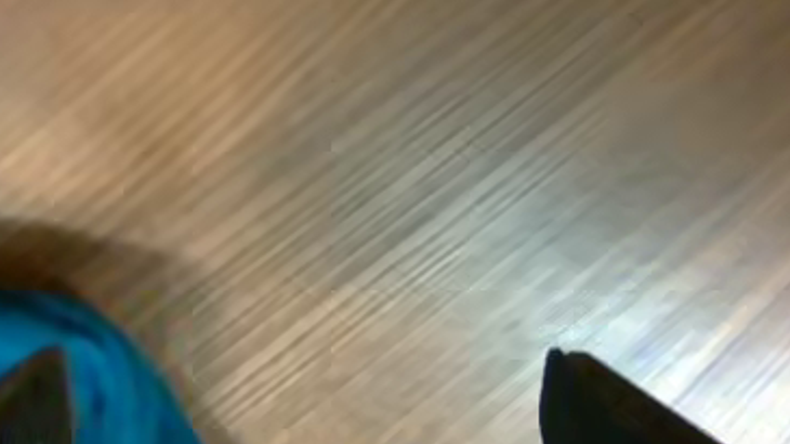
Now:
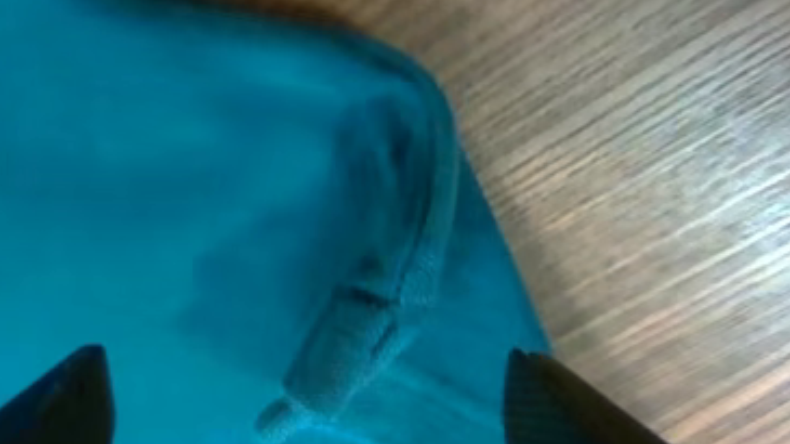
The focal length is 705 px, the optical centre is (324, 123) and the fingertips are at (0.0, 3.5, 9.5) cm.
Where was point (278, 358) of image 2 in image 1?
out of view
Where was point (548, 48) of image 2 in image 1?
[244, 282]
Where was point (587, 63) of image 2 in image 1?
[282, 292]
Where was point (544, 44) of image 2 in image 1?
[240, 278]
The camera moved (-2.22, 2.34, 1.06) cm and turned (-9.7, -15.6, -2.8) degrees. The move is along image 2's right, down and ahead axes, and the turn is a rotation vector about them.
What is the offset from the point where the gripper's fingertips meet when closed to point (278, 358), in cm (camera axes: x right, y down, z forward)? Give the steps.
Same point in image 1: out of view, so can't triangulate
Depth ~ 16.3 cm
Right of the camera = (x - centre x) * depth / focal length = (278 - 324) * 16.3 / 705 = -1.1 cm
Down from the camera = (y - centre y) * depth / focal length = (358 - 123) * 16.3 / 705 = 5.4 cm
From the fingertips = (right, down, depth) - fingertips = (-1.1, 5.4, 16.3) - (0.0, 3.5, 9.5) = (-1.1, 1.9, 6.8) cm
If I closed now, would that point be between the fingertips? no
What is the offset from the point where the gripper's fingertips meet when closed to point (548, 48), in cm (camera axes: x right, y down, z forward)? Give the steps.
Same point in image 1: (244, 282)
Lens distortion: small
Corrected for the turn = (244, 282) rotated by (9.7, 15.6, 2.8) degrees = (433, 161)
Parallax in x = 433 - 548 = -115 px
Pixels from centre = 433 - 324 = 109 px
Depth = (focal length * move right - pixels from centre * move ahead) / parallax = (705 * (-2.22) - 109 * 1.06) / (-115) = (-1565.1 - 115.54) / (-115) = -1680.64 / (-115) = 14.6 cm
Right of the camera = (x - centre x) * depth / focal length = (548 - 324) * 14.6 / 705 = 4.6 cm
Down from the camera = (y - centre y) * depth / focal length = (48 - 123) * 14.6 / 705 = -1.6 cm
From the fingertips = (right, down, depth) - fingertips = (4.6, -1.6, 14.6) - (0.0, 3.5, 9.5) = (4.6, -5.1, 5.1) cm
If I closed now, would that point be between the fingertips? no
